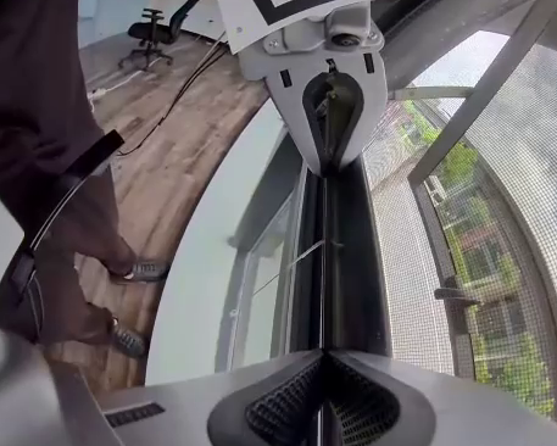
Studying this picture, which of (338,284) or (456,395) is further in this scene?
(338,284)

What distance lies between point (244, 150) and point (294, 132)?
1519 mm

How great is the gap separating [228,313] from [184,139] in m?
1.41

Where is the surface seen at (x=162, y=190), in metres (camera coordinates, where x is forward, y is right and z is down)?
(1.213, -0.775, -0.232)

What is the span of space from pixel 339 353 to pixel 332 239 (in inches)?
3.33

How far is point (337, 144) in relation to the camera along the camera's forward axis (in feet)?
0.54

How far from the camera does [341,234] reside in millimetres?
139

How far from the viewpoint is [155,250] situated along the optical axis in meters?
1.01

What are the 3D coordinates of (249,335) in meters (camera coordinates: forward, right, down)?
(0.806, -0.166, 0.537)

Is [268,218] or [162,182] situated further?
[162,182]

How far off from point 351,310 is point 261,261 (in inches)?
32.87

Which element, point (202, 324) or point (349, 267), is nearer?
point (349, 267)

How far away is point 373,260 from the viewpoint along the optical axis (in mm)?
112

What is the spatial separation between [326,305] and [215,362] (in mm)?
916

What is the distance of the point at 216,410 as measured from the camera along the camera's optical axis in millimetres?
38

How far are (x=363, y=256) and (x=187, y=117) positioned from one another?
6.772ft

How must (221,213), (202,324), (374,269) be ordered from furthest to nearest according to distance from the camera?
(221,213)
(202,324)
(374,269)

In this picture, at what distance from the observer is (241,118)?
192.1 centimetres

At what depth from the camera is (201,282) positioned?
2.995ft

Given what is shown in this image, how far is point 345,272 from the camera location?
0.12 meters

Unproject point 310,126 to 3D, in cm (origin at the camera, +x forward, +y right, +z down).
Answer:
(15.1, 2.4, -8.3)

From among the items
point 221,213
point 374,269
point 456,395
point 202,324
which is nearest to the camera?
point 456,395

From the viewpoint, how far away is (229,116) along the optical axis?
1876mm
